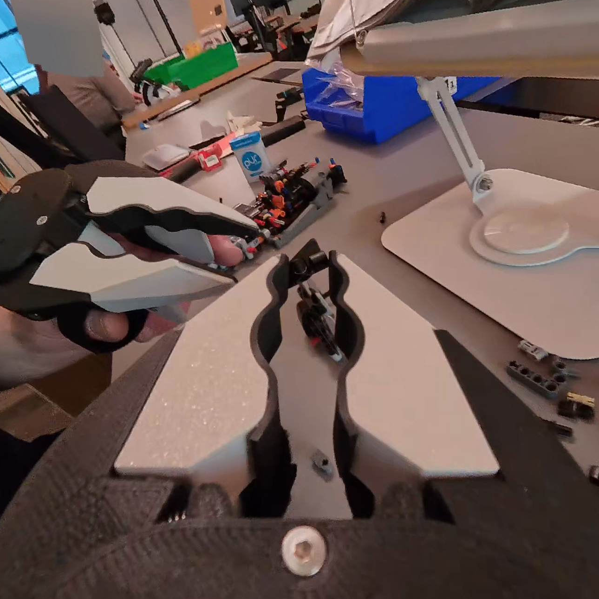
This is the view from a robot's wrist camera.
Pixel column 75, row 140 sits 974 millimetres from the camera.
Of pixel column 509, row 534 and pixel column 317, row 34, nearest the camera position is pixel column 509, row 534.
The depth of pixel column 498, row 590 is 46 millimetres.
